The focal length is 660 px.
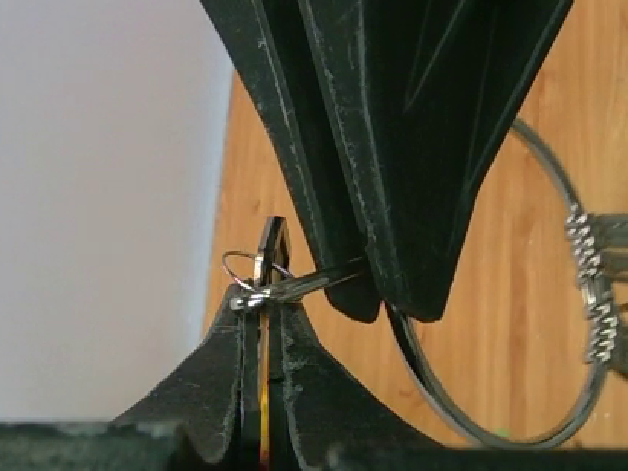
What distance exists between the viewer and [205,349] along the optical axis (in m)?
0.105

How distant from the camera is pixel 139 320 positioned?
78.8 centimetres

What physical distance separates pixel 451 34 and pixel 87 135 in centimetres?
71.5

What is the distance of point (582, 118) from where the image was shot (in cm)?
47.5

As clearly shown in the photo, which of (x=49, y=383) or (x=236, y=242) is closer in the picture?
(x=49, y=383)

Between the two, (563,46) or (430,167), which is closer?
(430,167)

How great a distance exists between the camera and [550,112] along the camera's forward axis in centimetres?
49.4

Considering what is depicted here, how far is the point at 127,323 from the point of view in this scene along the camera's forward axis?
2.552ft

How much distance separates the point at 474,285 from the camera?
0.518 meters

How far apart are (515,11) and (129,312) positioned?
0.706 metres

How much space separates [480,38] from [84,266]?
0.691 meters

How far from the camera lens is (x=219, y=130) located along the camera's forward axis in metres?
0.883

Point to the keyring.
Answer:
(527, 421)

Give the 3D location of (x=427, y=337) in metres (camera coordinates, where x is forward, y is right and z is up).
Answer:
(0.543, 0.090, -0.082)

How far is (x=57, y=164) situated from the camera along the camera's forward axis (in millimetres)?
743

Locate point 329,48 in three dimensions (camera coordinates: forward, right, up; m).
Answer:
(0.114, 0.002, 0.032)

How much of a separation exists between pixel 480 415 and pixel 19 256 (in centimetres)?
50.7

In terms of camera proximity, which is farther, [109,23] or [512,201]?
[109,23]
